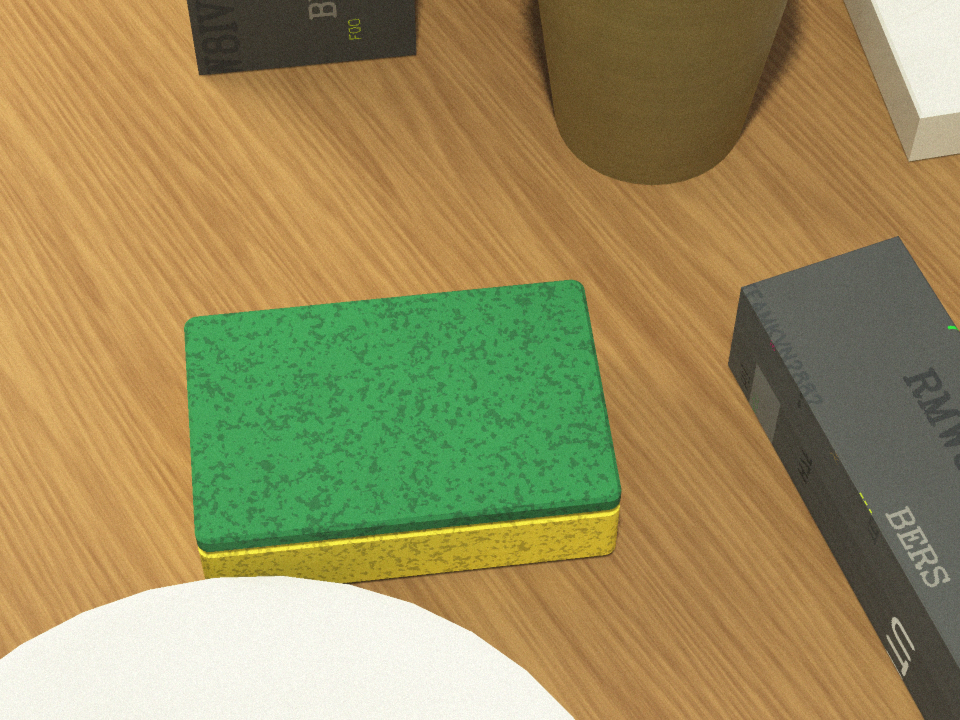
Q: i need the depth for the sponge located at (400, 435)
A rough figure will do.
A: Approx. 0.53 metres.
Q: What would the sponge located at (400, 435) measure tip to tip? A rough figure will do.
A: Approx. 0.11 metres.
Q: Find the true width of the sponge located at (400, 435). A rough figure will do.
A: Approx. 0.07 metres.
